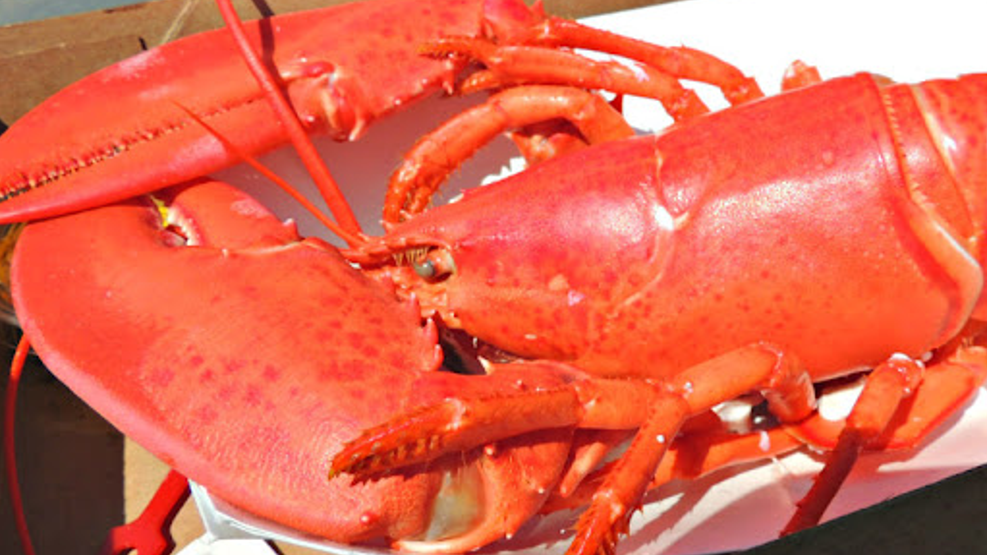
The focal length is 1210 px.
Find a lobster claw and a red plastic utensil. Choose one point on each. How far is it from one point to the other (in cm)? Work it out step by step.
Lobster claw: at (259, 366), depth: about 25.9 cm
Red plastic utensil: at (124, 544), depth: about 31.5 cm
Difference across the image: about 7.1 cm
Depth difference = 31.5 - 25.9 = 5.6 cm
Total distance = sqrt(difference across the image^2 + depth difference^2) = sqrt(7.1^2 + 5.6^2) = 9.0 cm
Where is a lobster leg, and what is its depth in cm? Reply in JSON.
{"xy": [582, 408], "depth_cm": 26.9}
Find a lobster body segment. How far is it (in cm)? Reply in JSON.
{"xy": [810, 227], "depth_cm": 29.0}
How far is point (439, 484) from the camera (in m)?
0.261
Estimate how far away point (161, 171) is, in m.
0.303
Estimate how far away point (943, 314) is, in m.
0.303
